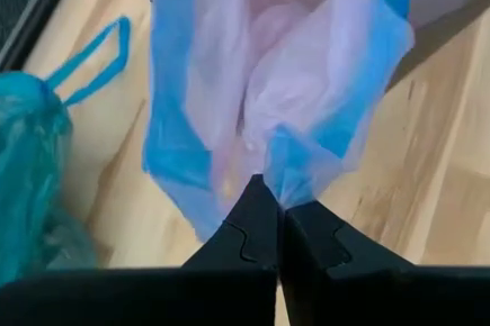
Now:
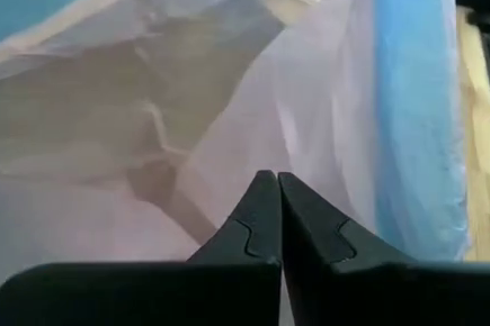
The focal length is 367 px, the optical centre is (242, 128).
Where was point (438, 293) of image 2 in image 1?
on the gripper
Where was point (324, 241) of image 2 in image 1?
on the gripper
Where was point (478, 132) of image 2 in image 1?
out of view
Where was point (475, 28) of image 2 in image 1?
out of view
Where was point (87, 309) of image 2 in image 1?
on the gripper
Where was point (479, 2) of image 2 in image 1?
out of view
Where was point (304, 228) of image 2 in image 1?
on the gripper
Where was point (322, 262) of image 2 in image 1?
on the gripper
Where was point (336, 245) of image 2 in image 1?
on the gripper
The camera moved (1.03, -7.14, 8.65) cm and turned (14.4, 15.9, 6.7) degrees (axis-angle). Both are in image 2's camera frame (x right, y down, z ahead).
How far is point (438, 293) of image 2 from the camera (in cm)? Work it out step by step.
Same point in image 1: it moves with the camera, so can't triangulate
Estimated depth ~ 3.5 cm
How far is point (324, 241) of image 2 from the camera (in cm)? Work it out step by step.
Same point in image 1: it moves with the camera, so can't triangulate
Estimated depth ~ 6.5 cm
